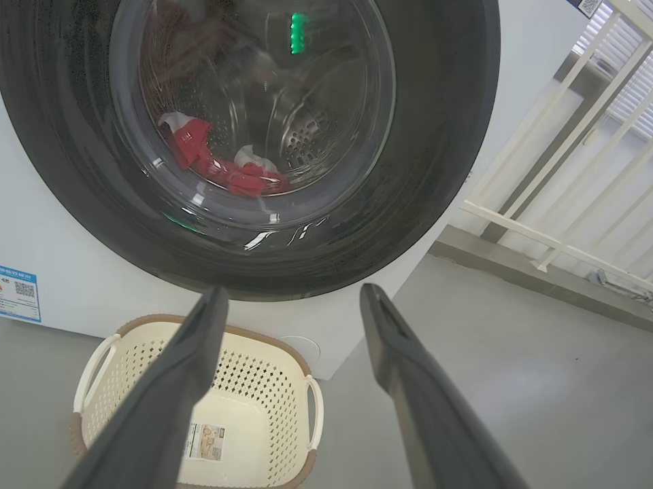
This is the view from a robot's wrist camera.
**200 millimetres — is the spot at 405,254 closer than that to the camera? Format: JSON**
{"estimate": false}

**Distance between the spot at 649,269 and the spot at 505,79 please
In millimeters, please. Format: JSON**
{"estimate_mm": 1976}

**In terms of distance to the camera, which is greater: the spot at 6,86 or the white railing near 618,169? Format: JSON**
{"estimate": "white railing near 618,169"}

